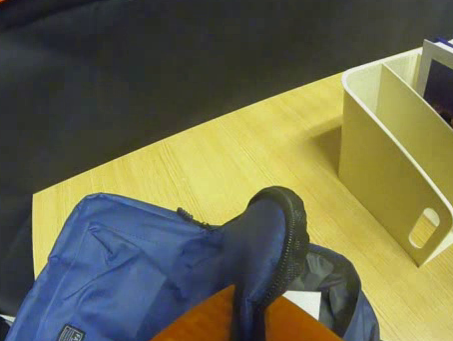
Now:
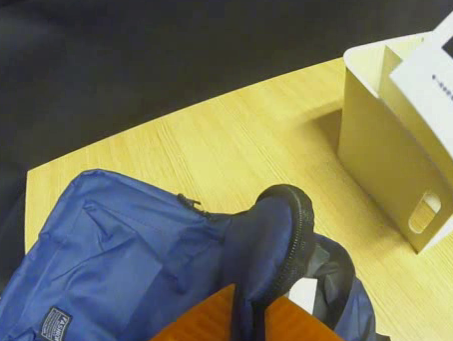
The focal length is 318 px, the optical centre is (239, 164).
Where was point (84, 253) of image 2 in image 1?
[92, 272]
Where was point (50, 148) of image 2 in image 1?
[54, 172]
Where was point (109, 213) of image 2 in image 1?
[113, 233]
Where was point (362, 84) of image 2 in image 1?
[359, 104]
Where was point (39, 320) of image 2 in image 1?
[53, 338]
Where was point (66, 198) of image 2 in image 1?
[72, 222]
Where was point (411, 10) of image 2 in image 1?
[406, 23]
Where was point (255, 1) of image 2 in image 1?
[252, 22]
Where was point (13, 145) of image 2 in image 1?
[17, 170]
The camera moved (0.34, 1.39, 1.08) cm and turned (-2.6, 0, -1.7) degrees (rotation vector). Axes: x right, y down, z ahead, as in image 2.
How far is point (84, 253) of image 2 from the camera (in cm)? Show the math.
Match in image 1: (92, 272)
Lens distortion: too large to triangulate
Depth by eye ~ 31.2 cm
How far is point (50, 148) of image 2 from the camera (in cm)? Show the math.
Match in image 1: (54, 172)
Lens distortion: too large to triangulate
Depth by eye ~ 53.3 cm
